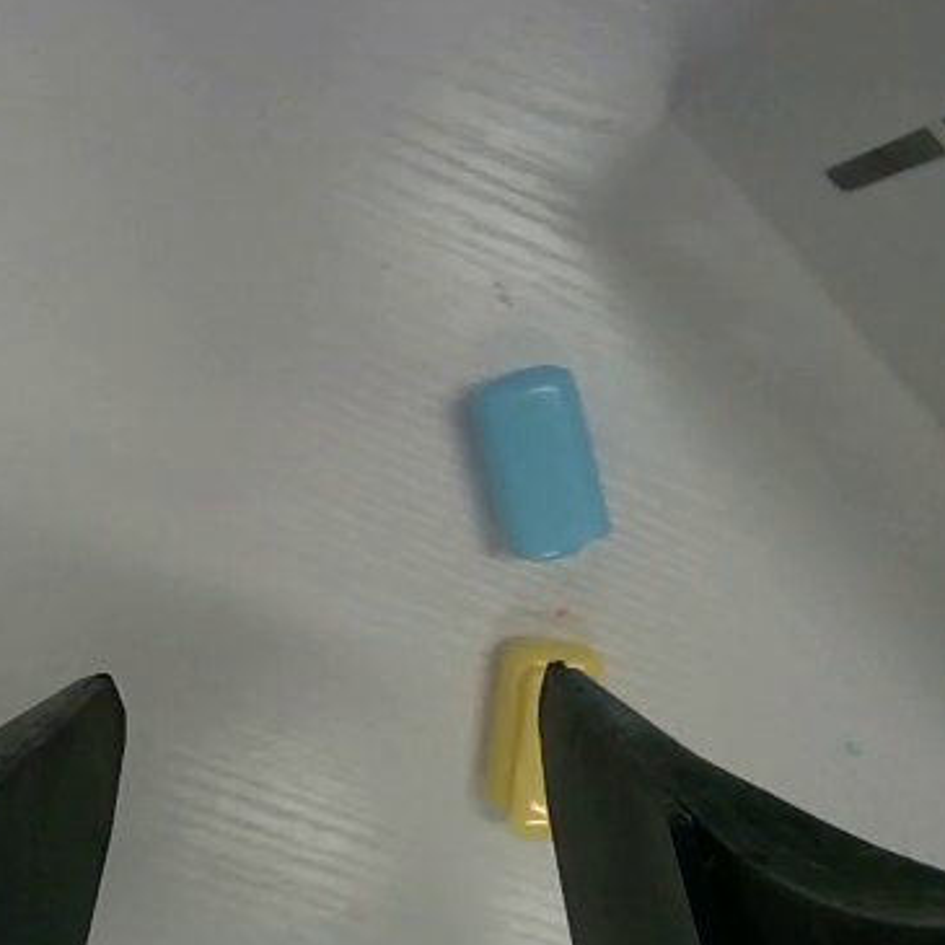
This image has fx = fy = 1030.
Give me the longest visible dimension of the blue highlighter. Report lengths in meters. 0.043 metres
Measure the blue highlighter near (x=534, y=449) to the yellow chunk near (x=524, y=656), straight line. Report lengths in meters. 0.050 metres
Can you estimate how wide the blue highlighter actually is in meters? 0.024 metres
